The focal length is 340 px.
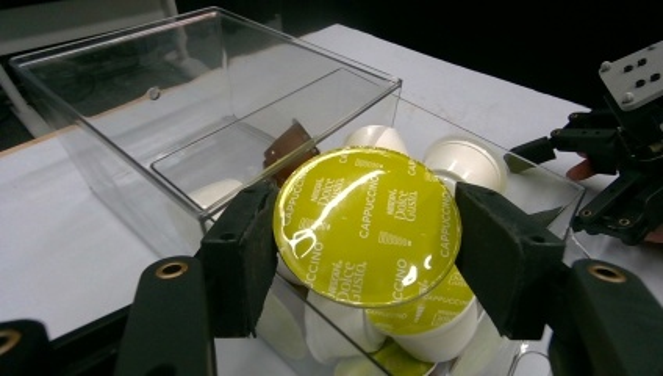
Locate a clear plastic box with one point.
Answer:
[196,101]

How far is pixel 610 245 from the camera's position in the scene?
23.7 centimetres

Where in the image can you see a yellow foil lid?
(365, 224)
